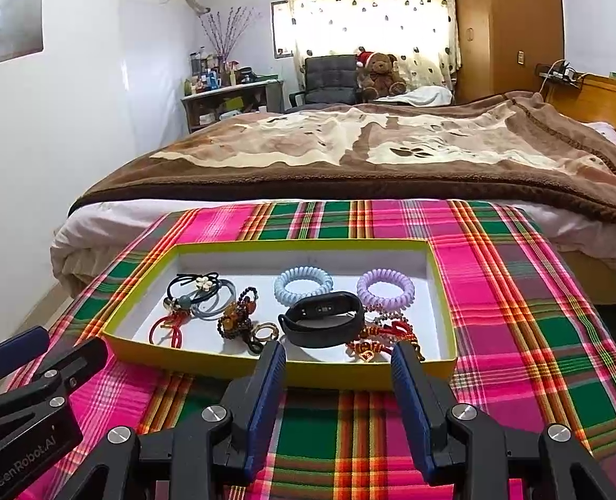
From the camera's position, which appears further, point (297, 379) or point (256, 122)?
point (256, 122)

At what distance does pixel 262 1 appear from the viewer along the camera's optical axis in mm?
2193

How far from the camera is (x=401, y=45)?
7.242 ft

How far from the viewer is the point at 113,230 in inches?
26.00

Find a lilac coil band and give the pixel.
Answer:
(386, 289)

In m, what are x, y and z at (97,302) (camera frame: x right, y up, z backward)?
(-0.254, -0.058, -0.329)

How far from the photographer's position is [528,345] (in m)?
0.210

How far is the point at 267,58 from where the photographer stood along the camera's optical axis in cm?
245.1

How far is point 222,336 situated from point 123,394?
0.334 feet

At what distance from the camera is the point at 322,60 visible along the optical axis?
7.624ft

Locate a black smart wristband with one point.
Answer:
(322,319)

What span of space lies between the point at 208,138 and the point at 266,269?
1.015 m

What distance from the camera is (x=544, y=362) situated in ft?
0.633

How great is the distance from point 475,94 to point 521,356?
2.246m

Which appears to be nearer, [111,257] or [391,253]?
[391,253]

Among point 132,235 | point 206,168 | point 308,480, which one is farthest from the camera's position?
point 206,168

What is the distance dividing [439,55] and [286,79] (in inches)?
50.71

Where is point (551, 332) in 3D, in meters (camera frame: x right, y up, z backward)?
(0.207, -0.068, -0.215)

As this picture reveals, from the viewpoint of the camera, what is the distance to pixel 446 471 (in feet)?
0.192
